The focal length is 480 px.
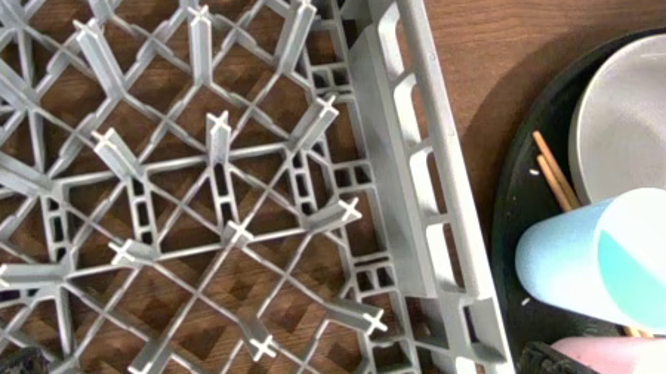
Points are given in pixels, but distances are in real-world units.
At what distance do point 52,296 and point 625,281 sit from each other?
13.62 inches

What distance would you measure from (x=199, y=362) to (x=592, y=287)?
0.226 m

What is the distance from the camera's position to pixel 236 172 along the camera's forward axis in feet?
0.976

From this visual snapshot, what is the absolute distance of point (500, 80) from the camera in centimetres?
37.3

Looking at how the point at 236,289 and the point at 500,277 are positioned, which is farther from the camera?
the point at 500,277

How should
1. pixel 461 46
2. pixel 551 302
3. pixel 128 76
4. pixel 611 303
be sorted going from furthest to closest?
pixel 461 46, pixel 551 302, pixel 128 76, pixel 611 303

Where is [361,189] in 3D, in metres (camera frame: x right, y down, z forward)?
(0.018, 0.002, 0.316)

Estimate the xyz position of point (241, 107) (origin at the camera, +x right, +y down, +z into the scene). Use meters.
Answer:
(-0.059, -0.052, 0.308)

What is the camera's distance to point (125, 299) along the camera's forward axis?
27.8 centimetres

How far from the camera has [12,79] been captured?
0.810 feet

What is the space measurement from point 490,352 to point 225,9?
0.265 metres

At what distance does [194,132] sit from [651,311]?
0.959ft

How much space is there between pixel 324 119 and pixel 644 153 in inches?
10.28

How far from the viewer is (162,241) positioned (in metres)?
0.284

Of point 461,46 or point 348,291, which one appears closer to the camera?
point 348,291

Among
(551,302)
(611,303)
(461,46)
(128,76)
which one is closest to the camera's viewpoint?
(611,303)

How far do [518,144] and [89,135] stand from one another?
0.288m

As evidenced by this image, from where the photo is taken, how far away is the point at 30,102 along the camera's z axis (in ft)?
0.879

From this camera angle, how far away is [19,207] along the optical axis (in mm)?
264

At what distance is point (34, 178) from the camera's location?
25.1 cm

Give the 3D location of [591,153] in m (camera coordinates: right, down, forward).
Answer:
(0.189, -0.025, 0.372)

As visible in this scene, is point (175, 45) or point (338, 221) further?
point (175, 45)

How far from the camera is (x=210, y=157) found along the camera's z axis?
0.895 ft
